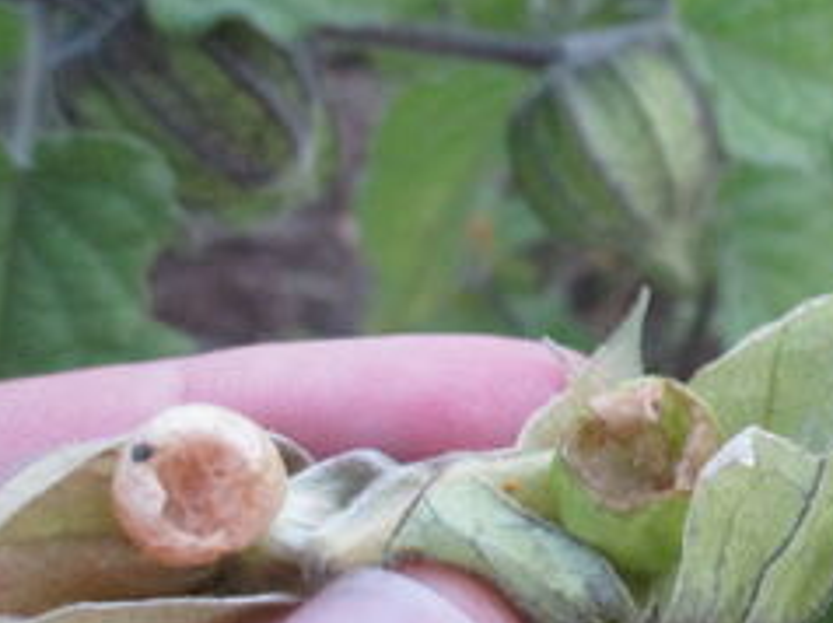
1. What is the true 3D distance from point 138,579 to point 369,614? (Unit: mm) No need to be exact. Answer in a sentence.
The direct distance between point 138,579 and point 369,614 works out to 16 mm.
2. Which one is closer to the lens, the hanging physalis pod at pixel 197,106 or point 138,579, in this image? Answer in a sentence.
In this photo, of the hanging physalis pod at pixel 197,106 and point 138,579, the one closer to the camera is point 138,579.
3. Work out how far point 36,572 is from the camera's viewpoint. (Unit: mm) No need to be exact. Answer in a sentence.
The distance between the lens and point 36,572 is 168 mm.
4. How far back from the lens is point 369,614? (Unit: mm) No need to be exact. Answer in a sentence.
The z-distance from the camera to point 369,614 is 170 mm.
5. Distance, point 726,411 to the hanging physalis pod at pixel 197,106? (Unit: mm) No need to be exact. Answer in a sentence.
distance from point 726,411 to the hanging physalis pod at pixel 197,106 is roughly 82 mm
6. I'd like the distance from the camera to point 726,411. (Unit: mm) No need to be exact. Answer in a sentence.
The range from the camera to point 726,411 is 173 mm.
